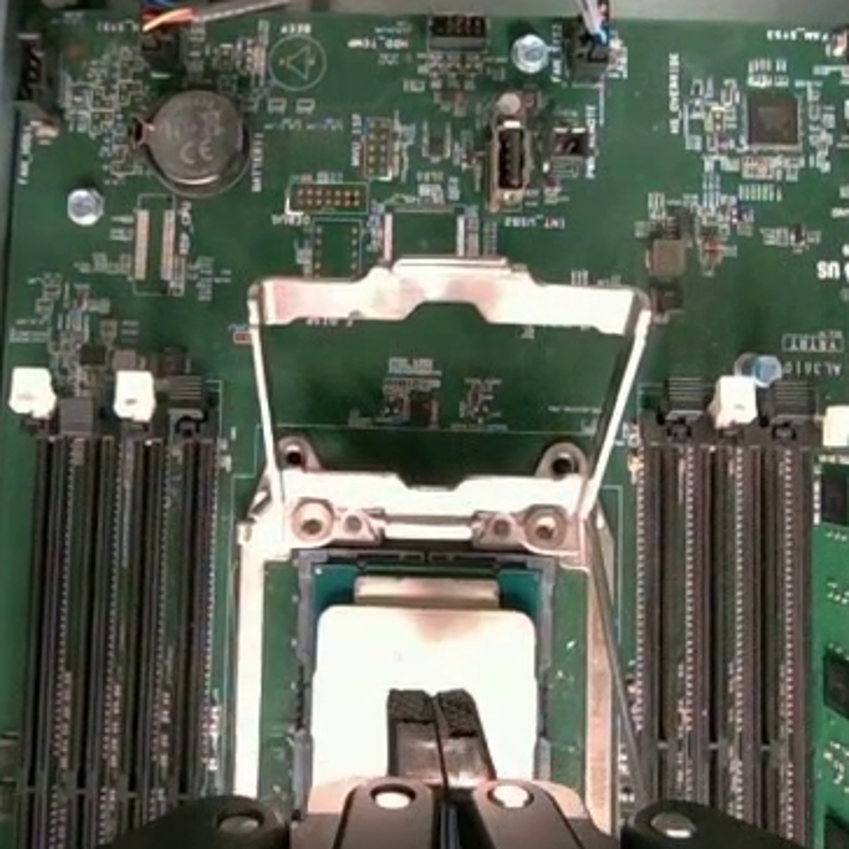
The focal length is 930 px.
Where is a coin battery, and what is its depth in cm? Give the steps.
Location: (197, 134)
Edge pixels: (166, 96), (230, 185)
Span in the image = sqrt((230 - 166)^2 + (185 - 96)^2) = 110 px
Actual span ≈ 2.3 cm
Distance = focal length * actual span / span in the image = 930 * 2.3 / 110 = 19.4 cm
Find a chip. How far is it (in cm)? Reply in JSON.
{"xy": [423, 649], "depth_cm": 17.9}
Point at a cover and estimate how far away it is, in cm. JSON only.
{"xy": [323, 302], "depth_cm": 14.0}
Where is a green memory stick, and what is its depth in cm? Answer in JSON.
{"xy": [838, 649], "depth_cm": 17.0}
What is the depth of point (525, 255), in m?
0.195
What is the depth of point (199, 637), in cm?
18.6
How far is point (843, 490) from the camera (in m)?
0.171
